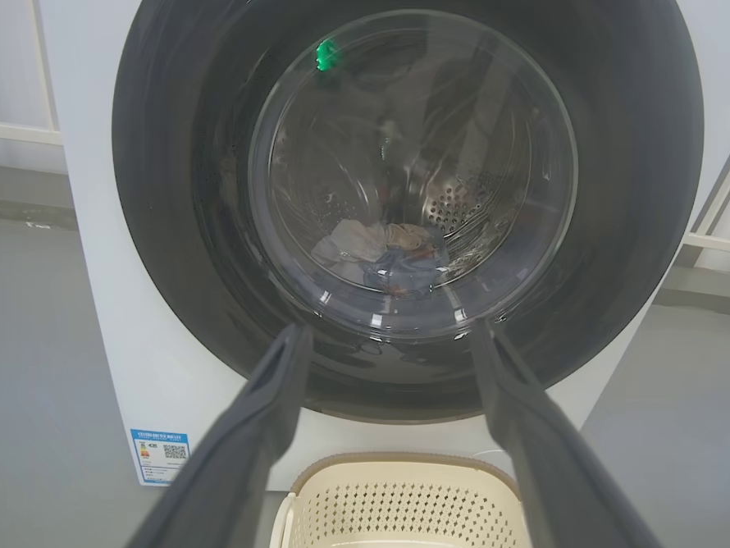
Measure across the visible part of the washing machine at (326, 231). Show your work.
Physical span ≈ 53.7 cm
Endpoints: (80, 231), (684, 231)
Span in pixels = 684 - 80 = 604 px
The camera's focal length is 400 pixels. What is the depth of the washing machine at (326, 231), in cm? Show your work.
Distance from the camera = focal length * physical span / span in pixels = 400 * 53.7 / 604 = 35.6 cm
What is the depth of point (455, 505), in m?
0.521
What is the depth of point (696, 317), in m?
1.255
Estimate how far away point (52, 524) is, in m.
0.477
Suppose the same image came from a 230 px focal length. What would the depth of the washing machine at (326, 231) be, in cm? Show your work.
Distance from the camera = focal length * physical span / span in pixels = 230 * 53.7 / 604 = 20.4 cm
